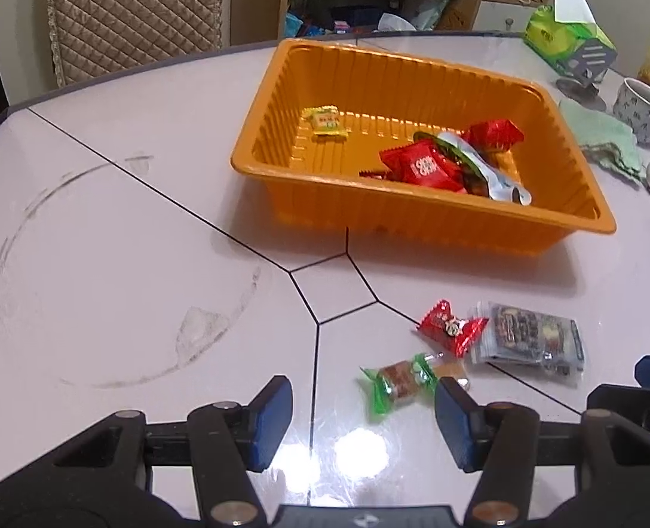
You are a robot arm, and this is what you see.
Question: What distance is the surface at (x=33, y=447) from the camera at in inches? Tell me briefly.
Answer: I'd estimate 8.2 inches.

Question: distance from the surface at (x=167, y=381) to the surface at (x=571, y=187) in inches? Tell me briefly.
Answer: It comes to 13.1 inches.

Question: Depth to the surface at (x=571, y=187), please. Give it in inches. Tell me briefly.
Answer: Somewhere near 12.7 inches.

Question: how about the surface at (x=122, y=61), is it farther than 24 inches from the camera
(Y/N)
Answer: Y.

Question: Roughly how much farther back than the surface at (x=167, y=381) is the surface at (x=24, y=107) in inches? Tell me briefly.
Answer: Depth difference is 6.6 inches.

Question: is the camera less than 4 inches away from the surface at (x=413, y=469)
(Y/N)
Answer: N.

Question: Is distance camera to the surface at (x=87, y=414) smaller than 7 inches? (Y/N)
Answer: N.

